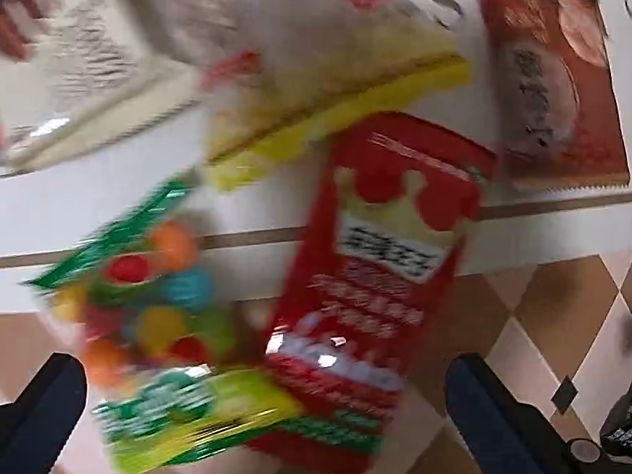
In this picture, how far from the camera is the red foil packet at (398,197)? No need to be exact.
It's roughly 15 centimeters from the lens.
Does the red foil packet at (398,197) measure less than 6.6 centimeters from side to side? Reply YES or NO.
YES
